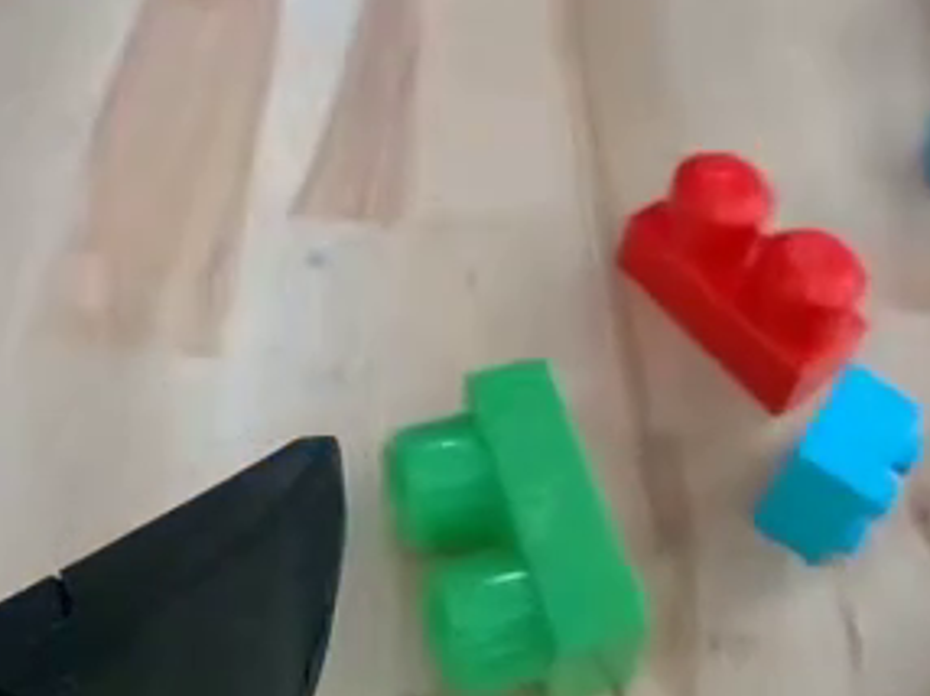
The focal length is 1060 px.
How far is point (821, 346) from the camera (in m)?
0.27
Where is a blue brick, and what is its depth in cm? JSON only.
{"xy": [827, 499], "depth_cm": 23.4}
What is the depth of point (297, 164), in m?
0.30
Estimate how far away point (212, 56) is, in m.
0.32
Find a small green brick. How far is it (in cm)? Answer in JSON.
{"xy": [538, 609], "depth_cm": 19.8}
